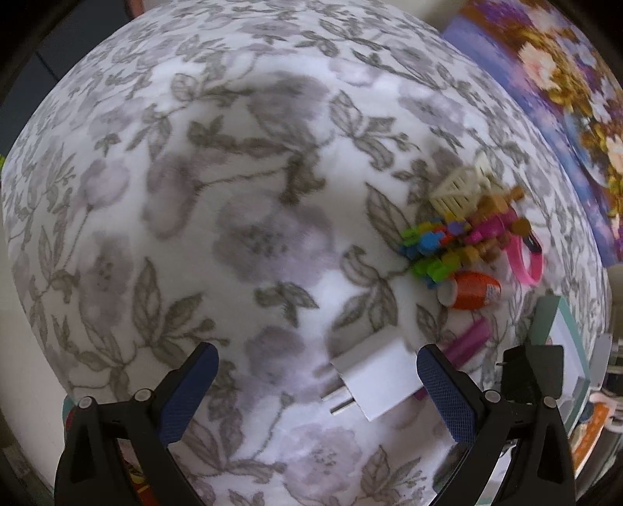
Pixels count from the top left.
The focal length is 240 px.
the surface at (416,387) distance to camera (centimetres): 11.8
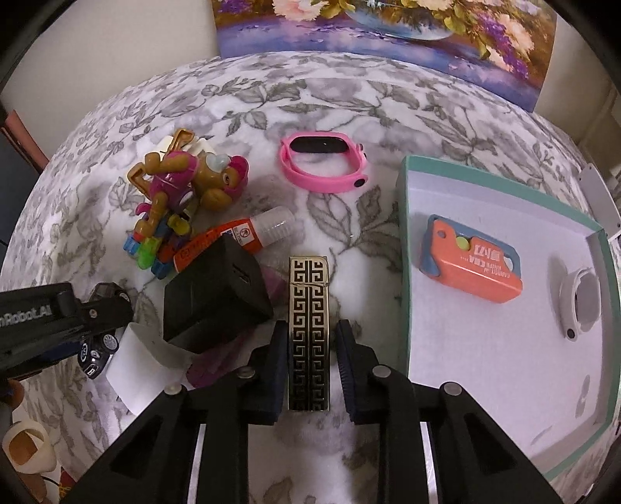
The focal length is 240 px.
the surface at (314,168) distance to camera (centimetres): 16.4
